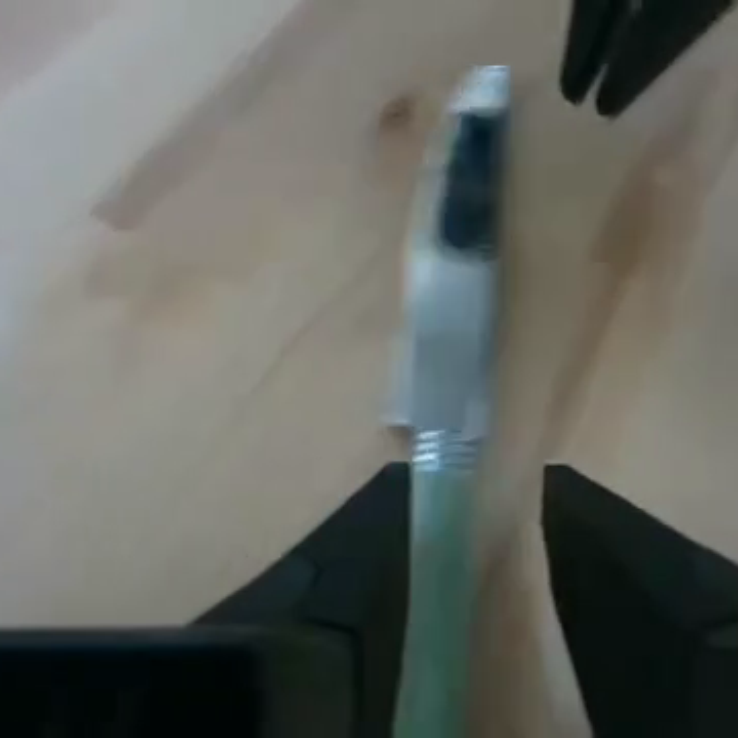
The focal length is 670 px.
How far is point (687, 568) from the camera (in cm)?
6.9
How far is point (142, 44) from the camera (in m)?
0.19
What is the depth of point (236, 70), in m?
0.18
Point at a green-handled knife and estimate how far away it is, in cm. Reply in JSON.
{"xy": [445, 372], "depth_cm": 13.6}
